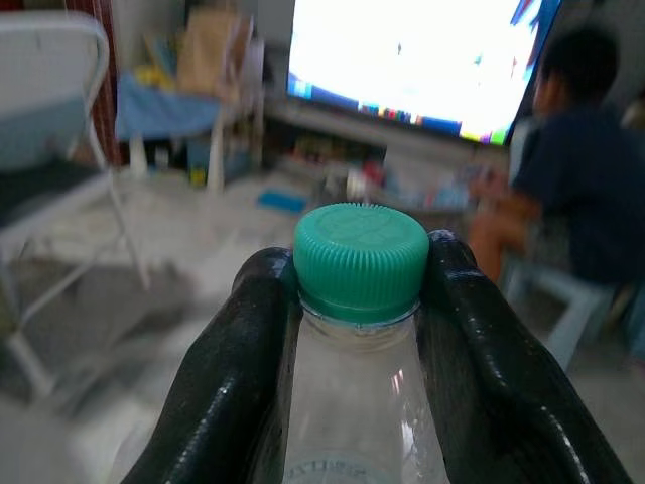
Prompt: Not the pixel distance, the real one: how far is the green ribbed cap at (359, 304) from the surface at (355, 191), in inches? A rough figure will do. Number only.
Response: 52

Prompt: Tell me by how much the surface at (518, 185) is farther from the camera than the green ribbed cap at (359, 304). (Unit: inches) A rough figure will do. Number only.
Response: 38

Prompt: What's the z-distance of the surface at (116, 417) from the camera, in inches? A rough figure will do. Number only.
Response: 35

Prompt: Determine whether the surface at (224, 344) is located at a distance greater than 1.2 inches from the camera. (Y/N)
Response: Y

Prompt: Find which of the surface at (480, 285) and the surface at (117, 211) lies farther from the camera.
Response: surface at (117, 211)

